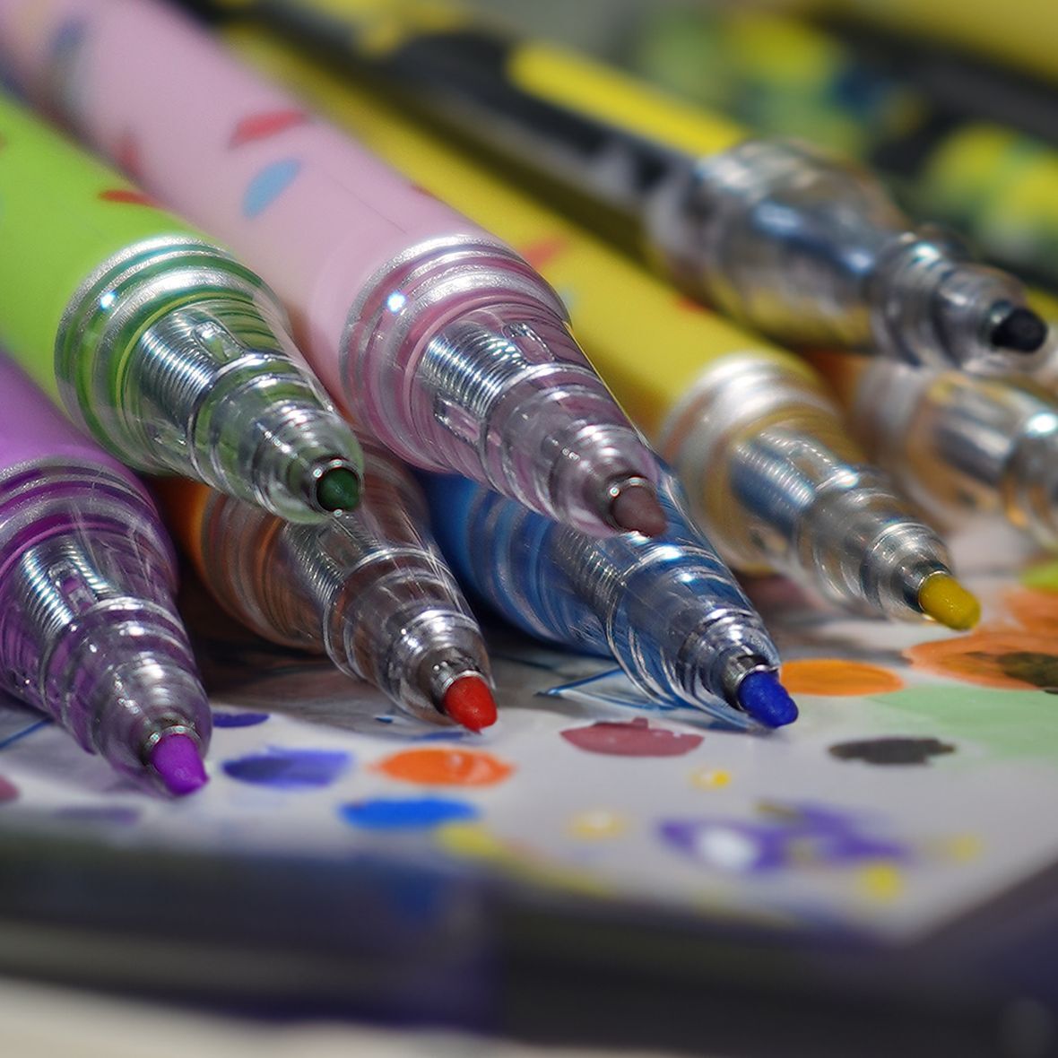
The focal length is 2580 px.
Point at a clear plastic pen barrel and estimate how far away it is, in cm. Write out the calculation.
Position in the image: (830, 260)
Endpoints: (653, 190), (1040, 342)
Size in pixels = sqrt((1040 - 653)**2 + (342 - 190)**2) = 416 px
Real size ~ 2.6 cm
Distance from the camera = focal length * real size / size in pixels = 2580 * 2.6 / 416 = 16.1 cm
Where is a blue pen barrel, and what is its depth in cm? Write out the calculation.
Position in the image: (613, 593)
Endpoints: (429, 504), (794, 710)
Size in pixels = sqrt((794 - 429)**2 + (710 - 504)**2) = 419 px
Real size ~ 2.2 cm
Distance from the camera = focal length * real size / size in pixels = 2580 * 2.2 / 419 = 13.5 cm
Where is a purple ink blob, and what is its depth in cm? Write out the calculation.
Position in the image: (781, 841)
Endpoints: (663, 839), (910, 850)
Size in pixels = sqrt((910 - 663)**2 + (850 - 839)**2) = 247 px
Real size ~ 1.2 cm
Distance from the camera = focal length * real size / size in pixels = 2580 * 1.2 / 247 = 12.5 cm
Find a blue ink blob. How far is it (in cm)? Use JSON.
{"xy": [406, 812], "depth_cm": 12.6}
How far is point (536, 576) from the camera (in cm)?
14.0
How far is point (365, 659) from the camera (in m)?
0.134
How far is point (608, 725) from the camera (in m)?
0.136
